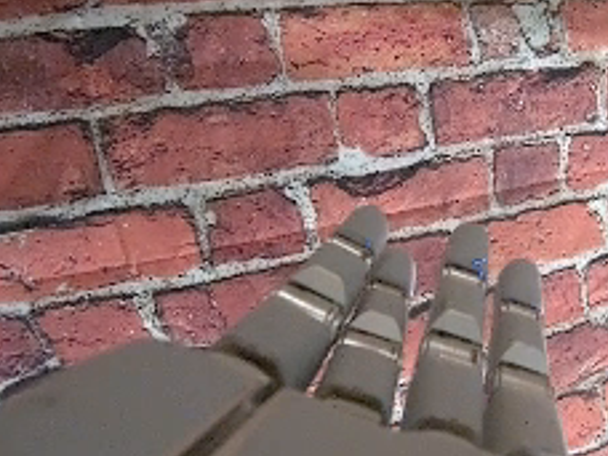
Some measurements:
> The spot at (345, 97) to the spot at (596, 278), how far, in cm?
Roughly 33.6 centimeters.
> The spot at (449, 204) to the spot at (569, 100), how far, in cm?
Roughly 17.1 centimeters.
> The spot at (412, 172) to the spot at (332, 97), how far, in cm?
Roughly 9.7 centimeters.
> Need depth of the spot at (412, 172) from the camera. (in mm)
593 millimeters from the camera.
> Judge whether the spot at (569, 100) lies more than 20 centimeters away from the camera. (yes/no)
yes
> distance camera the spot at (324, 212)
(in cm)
About 58.0 centimeters.
